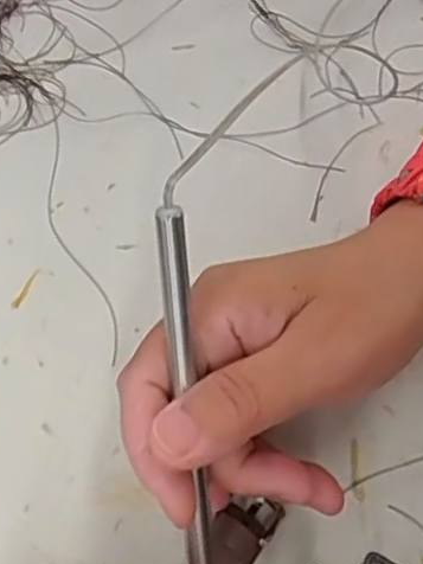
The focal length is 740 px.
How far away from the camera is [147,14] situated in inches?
15.60

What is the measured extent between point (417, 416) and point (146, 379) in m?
0.12

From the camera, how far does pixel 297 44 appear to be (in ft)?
1.29

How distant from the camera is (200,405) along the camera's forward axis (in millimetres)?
236

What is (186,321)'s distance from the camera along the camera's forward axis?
0.24m

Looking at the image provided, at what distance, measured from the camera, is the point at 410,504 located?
30.1cm

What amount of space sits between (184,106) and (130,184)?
54 mm

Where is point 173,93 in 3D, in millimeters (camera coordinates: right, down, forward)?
(-20, -98, 375)

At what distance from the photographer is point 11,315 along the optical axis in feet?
1.07

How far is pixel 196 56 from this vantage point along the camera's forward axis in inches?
15.10

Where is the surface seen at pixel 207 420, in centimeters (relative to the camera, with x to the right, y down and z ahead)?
(-0.1, 4.0, 23.3)

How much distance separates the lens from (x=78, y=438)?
0.31 meters

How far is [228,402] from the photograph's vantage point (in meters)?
0.23

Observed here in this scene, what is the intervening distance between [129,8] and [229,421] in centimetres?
25.9

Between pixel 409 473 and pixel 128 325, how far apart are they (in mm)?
125

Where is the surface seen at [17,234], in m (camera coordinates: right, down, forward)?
(-0.091, -0.023, 0.342)
